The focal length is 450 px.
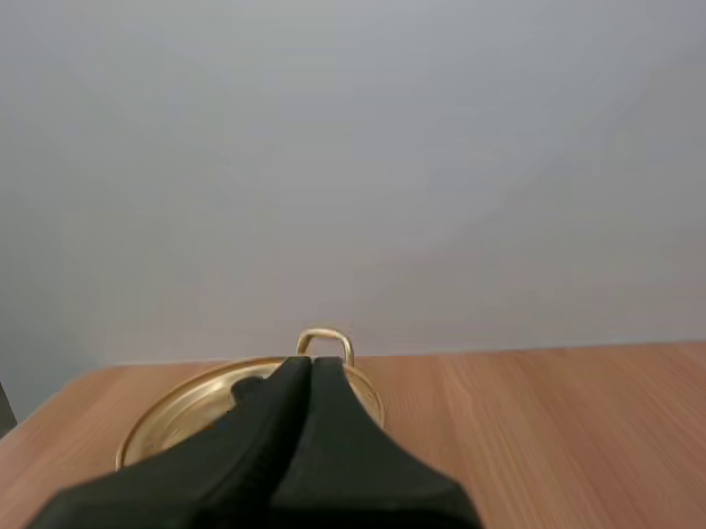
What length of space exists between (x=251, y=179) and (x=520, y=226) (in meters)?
0.286

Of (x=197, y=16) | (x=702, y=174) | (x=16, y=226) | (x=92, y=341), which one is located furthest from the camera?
(x=92, y=341)

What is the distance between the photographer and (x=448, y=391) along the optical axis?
42.2 cm

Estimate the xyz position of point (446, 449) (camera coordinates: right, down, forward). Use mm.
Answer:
(75, 148, 349)

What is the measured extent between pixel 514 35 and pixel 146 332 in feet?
1.646

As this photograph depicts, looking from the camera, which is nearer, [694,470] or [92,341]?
[694,470]

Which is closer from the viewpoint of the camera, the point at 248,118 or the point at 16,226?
the point at 248,118

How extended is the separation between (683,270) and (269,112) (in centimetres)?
47.3

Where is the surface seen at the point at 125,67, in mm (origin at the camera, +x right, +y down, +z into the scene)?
(-216, -187, 421)

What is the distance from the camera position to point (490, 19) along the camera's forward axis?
40.0cm

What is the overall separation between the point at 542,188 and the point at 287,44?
0.944 feet

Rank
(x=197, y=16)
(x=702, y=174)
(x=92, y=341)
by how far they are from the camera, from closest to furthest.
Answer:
(x=197, y=16) → (x=702, y=174) → (x=92, y=341)

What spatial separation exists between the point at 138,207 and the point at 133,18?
0.587 ft

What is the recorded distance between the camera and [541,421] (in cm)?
37.1

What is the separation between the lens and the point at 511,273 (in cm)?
48.2

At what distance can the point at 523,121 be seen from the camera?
42.8 cm

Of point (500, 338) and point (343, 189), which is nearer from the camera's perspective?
point (343, 189)

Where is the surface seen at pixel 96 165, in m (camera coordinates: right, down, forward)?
(-0.262, -0.101, 0.454)

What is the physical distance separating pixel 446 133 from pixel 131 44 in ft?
1.017

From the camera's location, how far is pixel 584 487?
0.303 metres

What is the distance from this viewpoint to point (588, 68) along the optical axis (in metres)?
0.410

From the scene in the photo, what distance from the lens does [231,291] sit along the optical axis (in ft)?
1.638

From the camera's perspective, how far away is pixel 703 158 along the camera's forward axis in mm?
434
